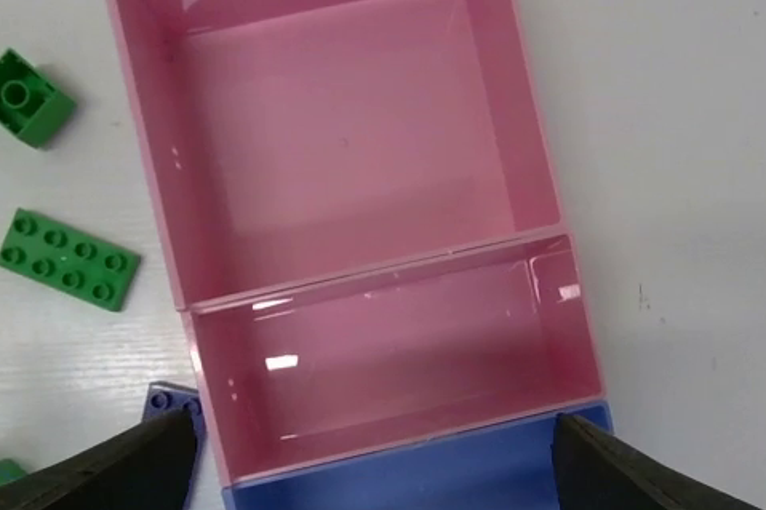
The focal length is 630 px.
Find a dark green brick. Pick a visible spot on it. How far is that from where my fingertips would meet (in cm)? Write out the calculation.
Where the fingertips would meet: pixel (370, 427), depth ≈ 14.9 cm
Dark green brick: pixel (45, 251), depth ≈ 31.6 cm
Forward = object depth - fingertip depth = 31.6 - 14.9 = 16.7 cm
Right of the fingertips ≈ -17.2 cm
Down from the fingertips ≈ -6.8 cm
Straight-line distance = √(forward² + right² + down²) = √(16.7² + (-17.2)² + (-6.8)²) = 24.9 cm
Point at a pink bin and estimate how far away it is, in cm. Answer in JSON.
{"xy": [247, 71], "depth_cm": 32.7}
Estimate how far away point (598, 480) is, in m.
0.12
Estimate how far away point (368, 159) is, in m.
0.33
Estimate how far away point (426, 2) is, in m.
0.33
